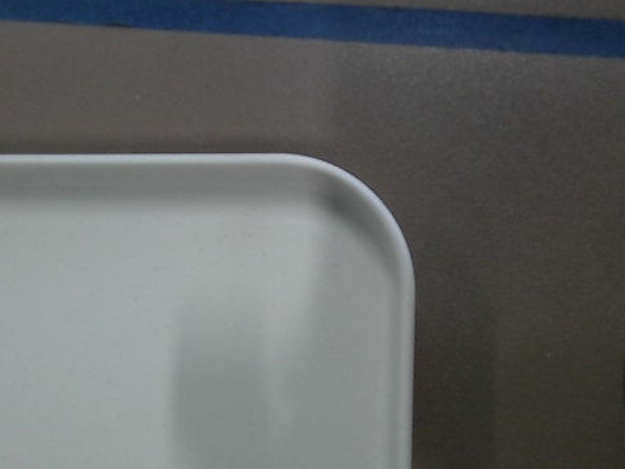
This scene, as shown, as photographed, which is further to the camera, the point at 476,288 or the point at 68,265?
the point at 68,265

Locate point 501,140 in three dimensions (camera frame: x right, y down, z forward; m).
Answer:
(0.048, -0.024, 0.152)

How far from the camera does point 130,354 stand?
0.542ft

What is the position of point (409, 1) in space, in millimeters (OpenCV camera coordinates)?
(25, -61, 160)

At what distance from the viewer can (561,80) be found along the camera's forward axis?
0.15 meters

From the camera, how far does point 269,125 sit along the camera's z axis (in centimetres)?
16.4

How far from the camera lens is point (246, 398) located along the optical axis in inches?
6.25

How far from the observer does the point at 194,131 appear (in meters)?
0.17

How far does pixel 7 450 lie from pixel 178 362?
5.5cm

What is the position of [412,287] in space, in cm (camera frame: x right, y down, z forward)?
(2.5, 1.4, 15.3)

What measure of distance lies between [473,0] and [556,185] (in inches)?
2.07

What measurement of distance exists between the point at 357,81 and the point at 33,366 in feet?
0.38

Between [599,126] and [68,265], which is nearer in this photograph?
[599,126]

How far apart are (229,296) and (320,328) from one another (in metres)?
0.03

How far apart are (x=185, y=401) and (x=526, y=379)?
3.47 inches

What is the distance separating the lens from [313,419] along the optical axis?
15.5 centimetres

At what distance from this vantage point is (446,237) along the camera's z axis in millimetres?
153

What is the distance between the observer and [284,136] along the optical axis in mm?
163

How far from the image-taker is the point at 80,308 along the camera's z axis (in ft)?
0.55

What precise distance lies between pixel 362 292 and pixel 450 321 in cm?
2.4
